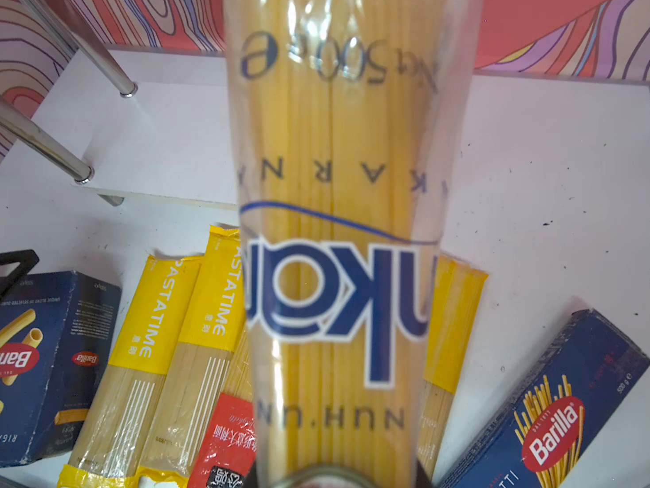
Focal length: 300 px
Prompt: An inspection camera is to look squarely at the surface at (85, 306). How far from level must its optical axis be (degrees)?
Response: ~6°.

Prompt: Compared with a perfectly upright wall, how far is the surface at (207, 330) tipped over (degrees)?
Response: ~87°.

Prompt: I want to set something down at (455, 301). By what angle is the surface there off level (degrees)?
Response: ~8°.

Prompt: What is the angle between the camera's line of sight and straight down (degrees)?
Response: ~25°.

